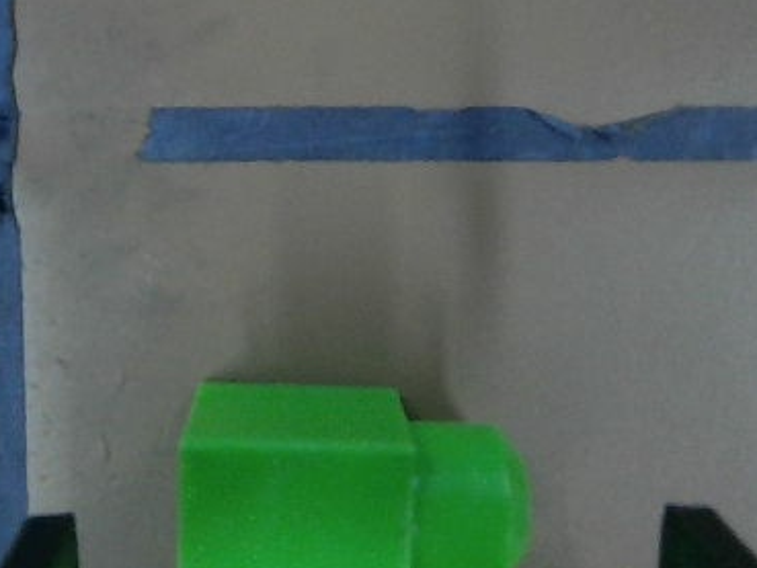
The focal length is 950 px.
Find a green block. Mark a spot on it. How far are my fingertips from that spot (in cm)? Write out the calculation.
Where the fingertips would meet: pixel (363, 532), depth ≈ 16.0 cm
Green block: pixel (327, 505), depth ≈ 15.0 cm
Forward = object depth − fingertip depth = 15.0 − 16.0 = -1.0 cm
Right of the fingertips ≈ -0.6 cm
Down from the fingertips ≈ -0.8 cm
Straight-line distance = √(forward² + right² + down²) = √((-1.0)² + (-0.6)² + (-0.8)²) = 1.4 cm
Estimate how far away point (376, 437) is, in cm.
15.4
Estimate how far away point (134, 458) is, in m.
0.18
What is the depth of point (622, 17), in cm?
17.6
